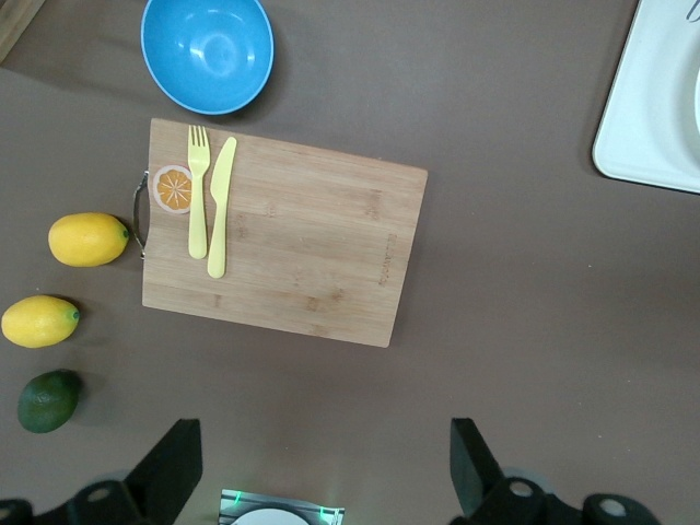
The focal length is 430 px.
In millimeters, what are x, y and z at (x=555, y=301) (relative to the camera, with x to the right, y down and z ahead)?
(269, 46, 564)

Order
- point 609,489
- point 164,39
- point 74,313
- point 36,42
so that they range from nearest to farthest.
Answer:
1. point 164,39
2. point 36,42
3. point 74,313
4. point 609,489

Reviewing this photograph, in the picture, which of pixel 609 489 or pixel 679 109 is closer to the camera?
pixel 679 109

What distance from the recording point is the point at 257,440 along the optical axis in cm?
62.2

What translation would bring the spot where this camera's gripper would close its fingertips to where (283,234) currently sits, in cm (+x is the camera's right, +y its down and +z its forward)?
(-7.5, -10.2, 35.9)

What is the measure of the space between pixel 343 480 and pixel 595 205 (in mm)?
526

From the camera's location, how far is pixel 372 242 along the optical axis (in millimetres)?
527

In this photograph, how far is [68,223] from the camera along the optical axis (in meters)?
0.486

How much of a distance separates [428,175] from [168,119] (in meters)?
0.317

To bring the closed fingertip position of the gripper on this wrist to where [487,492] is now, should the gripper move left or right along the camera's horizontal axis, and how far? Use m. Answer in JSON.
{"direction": "right", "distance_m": 0.045}

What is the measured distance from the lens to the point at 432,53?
480mm

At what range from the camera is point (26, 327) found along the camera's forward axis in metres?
0.513

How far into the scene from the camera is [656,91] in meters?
0.490

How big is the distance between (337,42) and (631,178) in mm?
390

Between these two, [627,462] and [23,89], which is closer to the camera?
[23,89]

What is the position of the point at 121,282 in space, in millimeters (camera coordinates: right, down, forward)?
(-305, 20, 555)

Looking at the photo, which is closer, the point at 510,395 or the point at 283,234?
the point at 283,234

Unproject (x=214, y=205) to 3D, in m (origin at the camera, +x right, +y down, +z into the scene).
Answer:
(-0.167, -0.075, 0.510)

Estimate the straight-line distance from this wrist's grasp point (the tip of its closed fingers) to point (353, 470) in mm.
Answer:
533

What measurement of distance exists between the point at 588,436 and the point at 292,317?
1.549 ft

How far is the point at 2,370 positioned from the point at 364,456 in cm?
52.9

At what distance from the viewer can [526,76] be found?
48.7 cm

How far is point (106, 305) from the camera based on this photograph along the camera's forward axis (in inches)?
22.20

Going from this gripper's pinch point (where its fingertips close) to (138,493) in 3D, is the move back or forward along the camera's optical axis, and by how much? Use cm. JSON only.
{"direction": "back", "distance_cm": 5.2}

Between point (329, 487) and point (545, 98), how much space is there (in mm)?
615

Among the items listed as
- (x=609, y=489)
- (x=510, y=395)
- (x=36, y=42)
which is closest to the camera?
(x=36, y=42)

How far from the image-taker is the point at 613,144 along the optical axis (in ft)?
1.657
